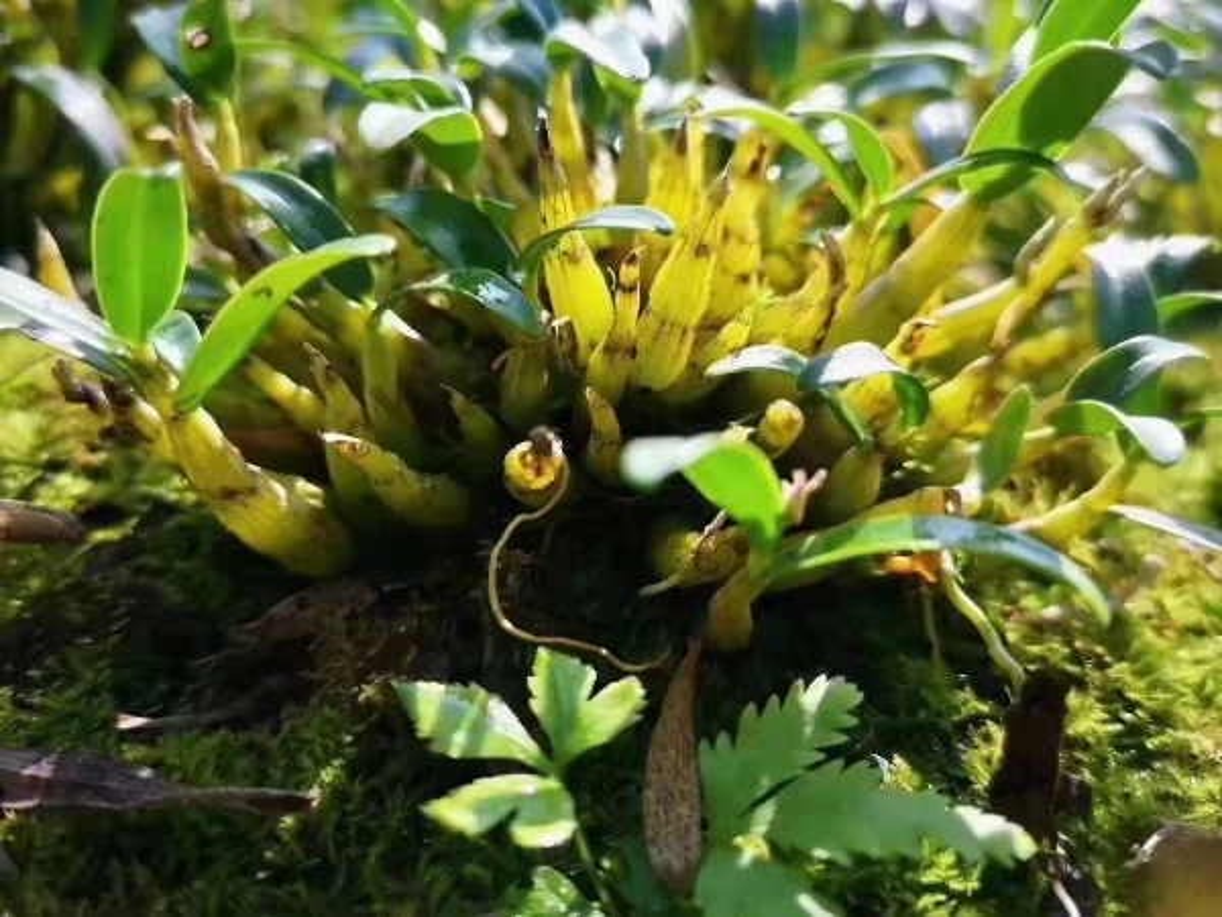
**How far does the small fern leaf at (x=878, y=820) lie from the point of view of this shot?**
~23.4 centimeters.

